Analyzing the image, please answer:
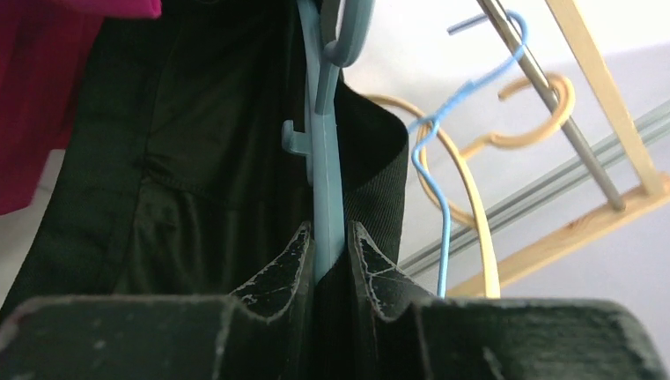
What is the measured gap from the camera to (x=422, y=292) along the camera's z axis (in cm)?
7.9

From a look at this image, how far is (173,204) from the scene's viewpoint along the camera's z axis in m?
0.236

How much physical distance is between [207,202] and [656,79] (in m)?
0.596

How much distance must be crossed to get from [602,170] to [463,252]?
368mm

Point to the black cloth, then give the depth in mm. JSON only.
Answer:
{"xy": [186, 148], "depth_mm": 245}

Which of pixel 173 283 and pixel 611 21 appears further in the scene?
pixel 611 21

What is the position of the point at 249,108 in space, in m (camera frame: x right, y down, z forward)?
(-0.056, -0.053, 0.249)

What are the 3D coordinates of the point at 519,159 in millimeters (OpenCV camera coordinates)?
(286, -48, 584)

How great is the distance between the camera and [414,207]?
0.637m

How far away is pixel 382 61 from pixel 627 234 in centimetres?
42.3

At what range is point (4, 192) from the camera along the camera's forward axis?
1.143 ft

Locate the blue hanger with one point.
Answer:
(325, 175)

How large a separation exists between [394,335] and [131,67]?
0.815 ft

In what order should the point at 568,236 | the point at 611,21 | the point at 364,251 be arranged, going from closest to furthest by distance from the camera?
the point at 364,251 → the point at 568,236 → the point at 611,21

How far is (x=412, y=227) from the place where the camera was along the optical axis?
2.190 ft

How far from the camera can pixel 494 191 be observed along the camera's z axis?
0.625m

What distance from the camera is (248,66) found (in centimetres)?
24.3

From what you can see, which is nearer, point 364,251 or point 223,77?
point 364,251

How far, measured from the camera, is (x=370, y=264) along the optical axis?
0.098 meters
